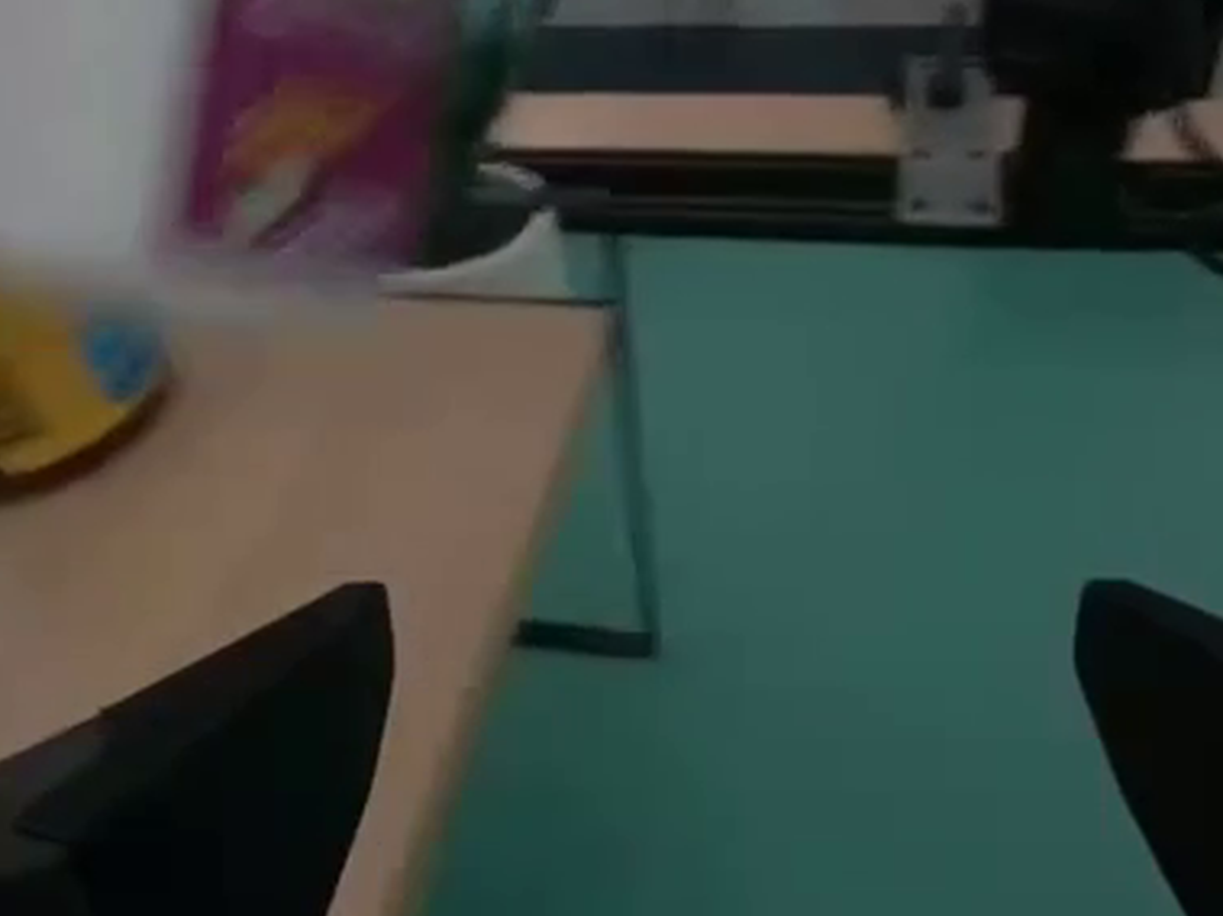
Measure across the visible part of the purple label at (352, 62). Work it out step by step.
Physical size ~ 2.9 cm
Endpoints: (210, 39), (442, 77)
Size in the image = sqrt((442 - 210)**2 + (77 - 39)**2) = 235 px
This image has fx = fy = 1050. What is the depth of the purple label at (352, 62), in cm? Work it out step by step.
Distance from the camera = focal length * physical size / size in the image = 1050 * 2.9 / 235 = 13.0 cm
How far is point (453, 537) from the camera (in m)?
0.23
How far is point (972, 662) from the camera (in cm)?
36.0
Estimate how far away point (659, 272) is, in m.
0.54
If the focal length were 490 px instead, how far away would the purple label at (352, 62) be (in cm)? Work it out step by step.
Distance from the camera = focal length * physical size / size in the image = 490 * 2.9 / 235 = 6.0 cm
